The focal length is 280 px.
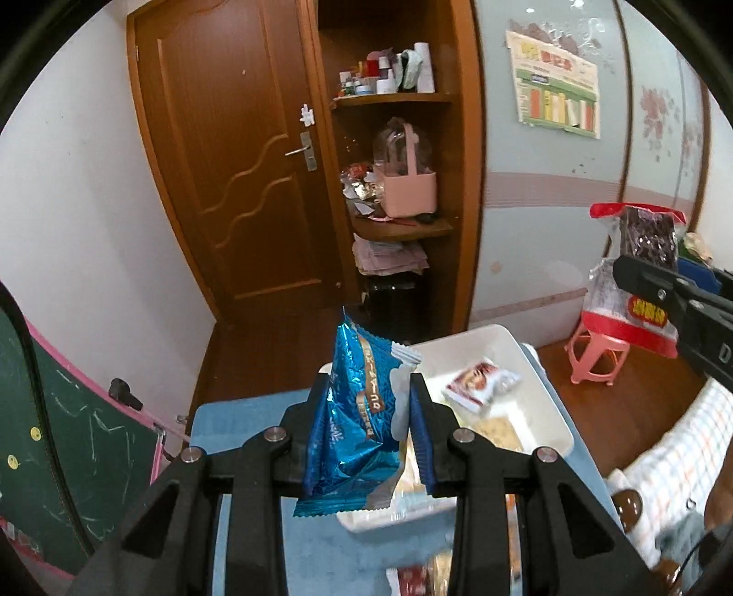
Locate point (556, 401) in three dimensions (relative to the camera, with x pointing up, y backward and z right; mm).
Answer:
(-161, -397, 342)

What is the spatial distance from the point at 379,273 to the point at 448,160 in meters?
0.550

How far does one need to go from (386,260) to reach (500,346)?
0.766 meters

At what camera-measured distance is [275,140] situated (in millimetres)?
1066

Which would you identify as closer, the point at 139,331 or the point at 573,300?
the point at 139,331

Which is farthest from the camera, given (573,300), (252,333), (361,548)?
(252,333)

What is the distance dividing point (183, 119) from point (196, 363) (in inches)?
49.57

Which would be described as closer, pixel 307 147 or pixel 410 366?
pixel 410 366

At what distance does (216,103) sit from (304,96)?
1.364ft

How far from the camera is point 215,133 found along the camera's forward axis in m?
0.979

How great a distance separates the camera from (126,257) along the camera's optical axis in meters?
0.837

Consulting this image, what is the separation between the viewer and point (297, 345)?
4.876 ft

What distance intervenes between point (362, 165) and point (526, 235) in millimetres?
737

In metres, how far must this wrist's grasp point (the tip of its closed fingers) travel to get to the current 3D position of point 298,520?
0.336

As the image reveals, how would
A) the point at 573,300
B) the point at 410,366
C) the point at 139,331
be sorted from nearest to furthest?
1. the point at 410,366
2. the point at 139,331
3. the point at 573,300

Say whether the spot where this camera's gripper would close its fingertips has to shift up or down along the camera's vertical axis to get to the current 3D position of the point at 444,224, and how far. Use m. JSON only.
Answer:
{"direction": "up", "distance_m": 0.312}

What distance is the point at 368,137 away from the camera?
109.3 centimetres

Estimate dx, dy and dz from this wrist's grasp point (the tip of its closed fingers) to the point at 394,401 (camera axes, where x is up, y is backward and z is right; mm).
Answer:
(0, 28, 12)

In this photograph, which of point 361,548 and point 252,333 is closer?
point 361,548

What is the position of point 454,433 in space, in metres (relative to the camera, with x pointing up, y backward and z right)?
(-0.036, -0.075, 0.027)

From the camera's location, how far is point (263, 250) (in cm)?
141.9

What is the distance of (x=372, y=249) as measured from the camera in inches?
46.98

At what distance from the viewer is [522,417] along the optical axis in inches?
15.27

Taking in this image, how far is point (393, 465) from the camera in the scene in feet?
0.314

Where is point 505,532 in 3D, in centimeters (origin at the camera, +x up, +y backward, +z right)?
(-4.5, -3.9, 2.9)

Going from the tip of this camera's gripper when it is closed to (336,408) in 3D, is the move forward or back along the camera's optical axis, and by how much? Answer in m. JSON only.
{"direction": "back", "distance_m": 0.031}

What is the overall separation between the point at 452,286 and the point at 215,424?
0.826 meters
